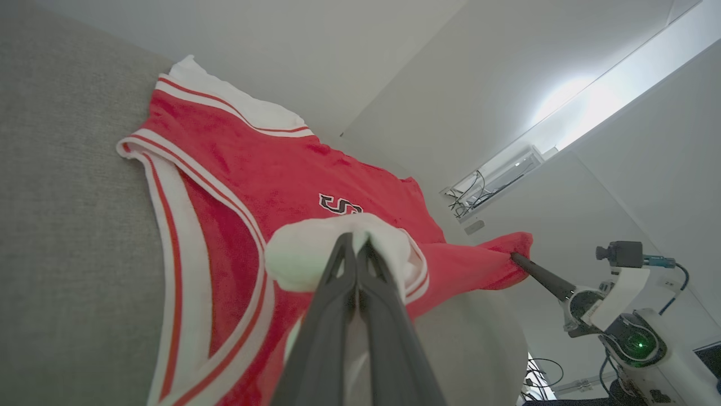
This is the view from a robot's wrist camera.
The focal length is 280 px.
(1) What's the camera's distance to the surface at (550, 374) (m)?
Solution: 1.052 m.
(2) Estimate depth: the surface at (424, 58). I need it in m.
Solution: 0.670 m.
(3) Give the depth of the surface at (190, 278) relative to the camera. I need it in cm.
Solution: 15.1 cm.
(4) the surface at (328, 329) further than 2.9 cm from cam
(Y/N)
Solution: Y.
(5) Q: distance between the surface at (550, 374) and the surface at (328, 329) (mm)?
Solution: 1382 mm.
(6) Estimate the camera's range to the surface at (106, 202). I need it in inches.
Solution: 5.6 in.
